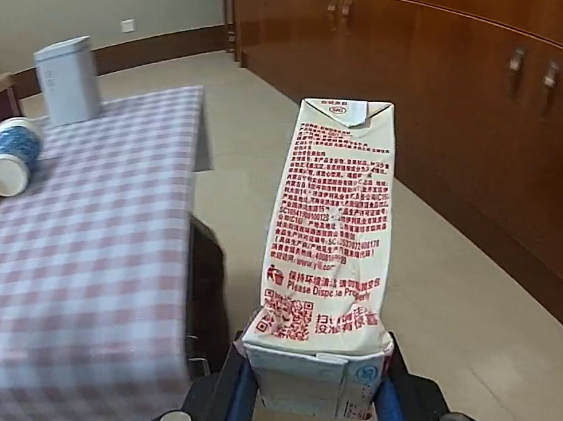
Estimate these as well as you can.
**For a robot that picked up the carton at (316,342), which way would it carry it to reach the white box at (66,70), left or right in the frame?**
left

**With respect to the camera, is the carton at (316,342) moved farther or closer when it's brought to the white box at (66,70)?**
farther

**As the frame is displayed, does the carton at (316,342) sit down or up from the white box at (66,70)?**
down

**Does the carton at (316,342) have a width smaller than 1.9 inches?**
yes

